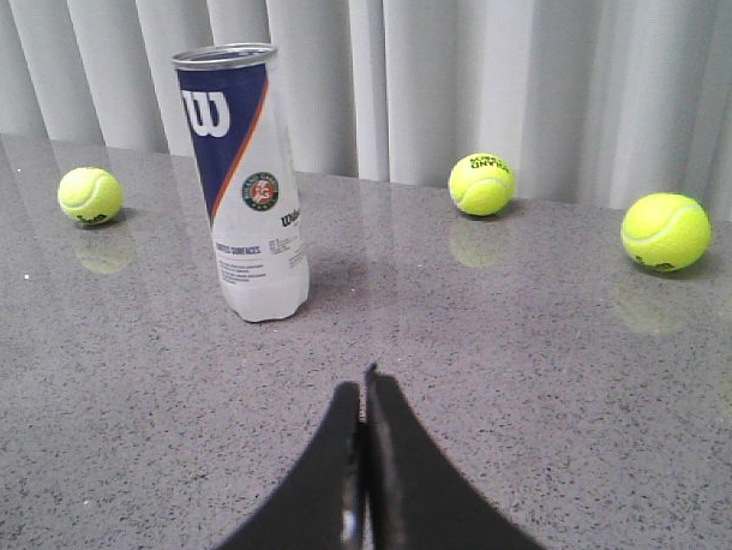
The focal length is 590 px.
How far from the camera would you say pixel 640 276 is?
522mm

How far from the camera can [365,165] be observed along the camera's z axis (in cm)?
76.9

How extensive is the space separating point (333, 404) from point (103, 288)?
51.2cm

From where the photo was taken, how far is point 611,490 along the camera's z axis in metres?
0.32

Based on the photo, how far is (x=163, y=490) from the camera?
339 mm

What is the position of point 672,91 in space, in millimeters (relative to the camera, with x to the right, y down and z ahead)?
(301, -180, 587)

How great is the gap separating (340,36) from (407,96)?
11.6 centimetres

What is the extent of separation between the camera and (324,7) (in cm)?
70.3

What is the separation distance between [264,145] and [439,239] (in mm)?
258

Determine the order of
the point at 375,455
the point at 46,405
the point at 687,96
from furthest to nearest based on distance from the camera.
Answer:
the point at 687,96
the point at 46,405
the point at 375,455

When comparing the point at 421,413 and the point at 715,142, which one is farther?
the point at 715,142

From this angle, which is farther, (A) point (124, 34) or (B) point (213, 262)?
(A) point (124, 34)

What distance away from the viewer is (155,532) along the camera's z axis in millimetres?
314

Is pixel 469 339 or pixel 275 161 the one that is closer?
pixel 275 161

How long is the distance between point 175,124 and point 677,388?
2.531 feet

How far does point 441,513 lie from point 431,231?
567 mm

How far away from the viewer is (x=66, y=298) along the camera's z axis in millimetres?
542

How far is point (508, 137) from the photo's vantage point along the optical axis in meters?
0.67

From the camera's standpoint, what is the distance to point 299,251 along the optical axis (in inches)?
18.46

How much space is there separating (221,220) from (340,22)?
15.45 inches

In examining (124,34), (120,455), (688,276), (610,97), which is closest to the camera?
(120,455)

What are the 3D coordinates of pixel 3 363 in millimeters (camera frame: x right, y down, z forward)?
(-280, 68, 456)

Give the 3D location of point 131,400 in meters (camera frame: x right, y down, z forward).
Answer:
(-0.162, 0.086, 0.410)
